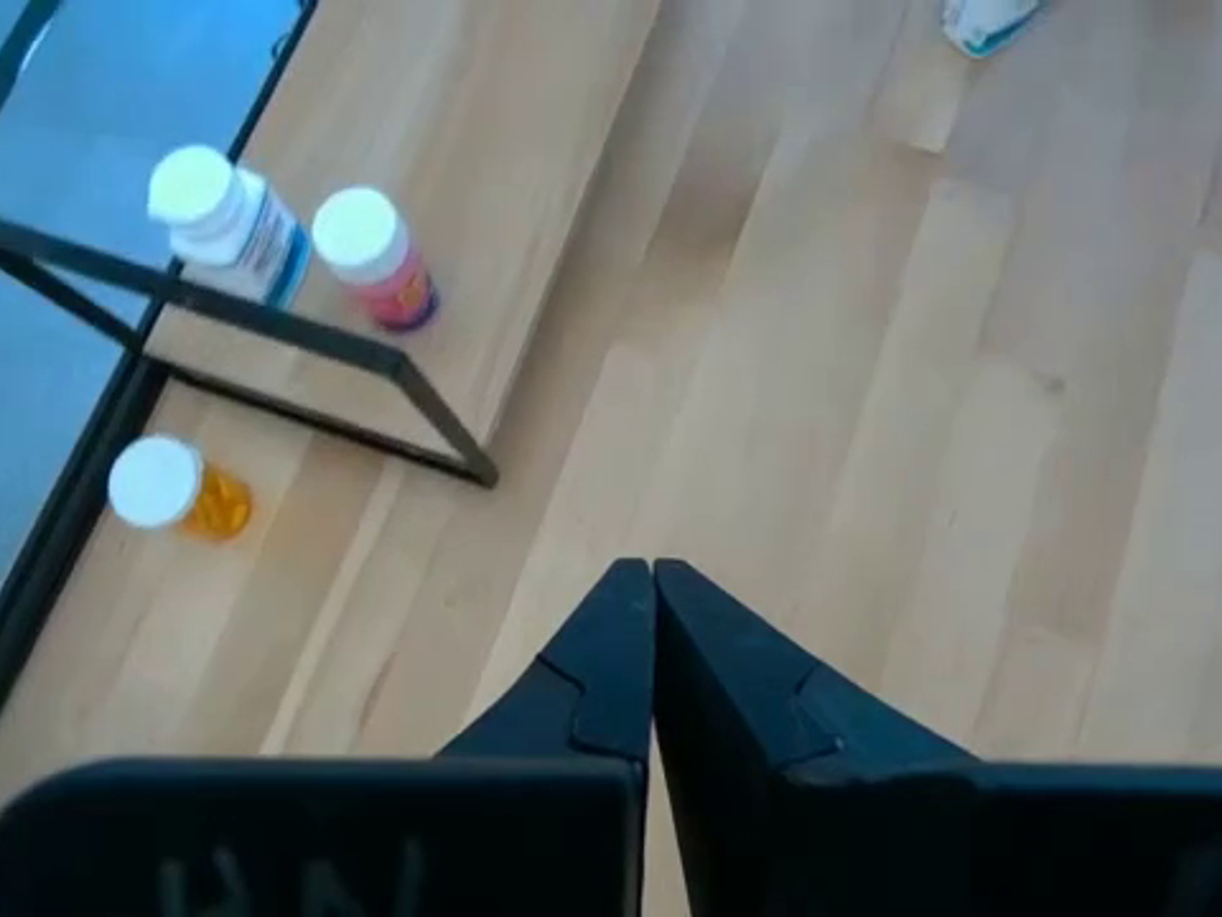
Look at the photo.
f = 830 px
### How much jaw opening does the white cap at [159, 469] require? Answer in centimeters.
Maybe 4.5 cm.

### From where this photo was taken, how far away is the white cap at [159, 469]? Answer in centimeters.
Maybe 40.3 cm.

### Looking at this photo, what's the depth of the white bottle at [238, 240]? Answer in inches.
It's about 14.9 in away.

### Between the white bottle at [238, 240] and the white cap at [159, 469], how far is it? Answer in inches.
My estimate is 4.7 in.

